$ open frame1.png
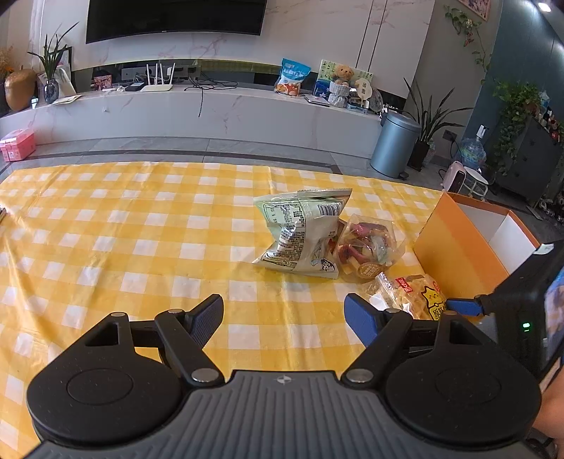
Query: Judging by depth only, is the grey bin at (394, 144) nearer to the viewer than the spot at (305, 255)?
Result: nope
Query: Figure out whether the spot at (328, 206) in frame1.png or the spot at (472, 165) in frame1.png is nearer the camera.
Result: the spot at (328, 206) in frame1.png
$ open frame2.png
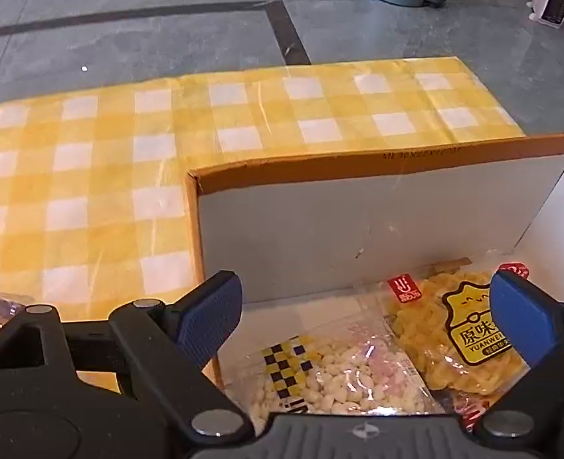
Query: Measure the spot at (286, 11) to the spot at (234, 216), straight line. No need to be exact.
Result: about 1.2 metres
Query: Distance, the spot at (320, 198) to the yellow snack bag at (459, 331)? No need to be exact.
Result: about 0.1 metres
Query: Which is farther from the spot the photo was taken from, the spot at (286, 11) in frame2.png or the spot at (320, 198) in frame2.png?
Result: the spot at (286, 11) in frame2.png
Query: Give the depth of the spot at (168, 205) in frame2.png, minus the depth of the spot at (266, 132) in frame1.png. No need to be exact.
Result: -1.2 metres
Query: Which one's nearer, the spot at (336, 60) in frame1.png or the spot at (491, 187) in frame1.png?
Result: the spot at (336, 60) in frame1.png
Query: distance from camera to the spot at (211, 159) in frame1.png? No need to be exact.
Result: about 1.3 metres
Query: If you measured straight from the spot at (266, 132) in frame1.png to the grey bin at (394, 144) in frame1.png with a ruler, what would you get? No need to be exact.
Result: about 0.8 metres
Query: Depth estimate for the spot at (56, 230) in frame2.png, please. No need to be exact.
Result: about 0.3 metres
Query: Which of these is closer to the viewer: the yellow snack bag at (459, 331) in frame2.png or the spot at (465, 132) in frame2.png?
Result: the yellow snack bag at (459, 331) in frame2.png
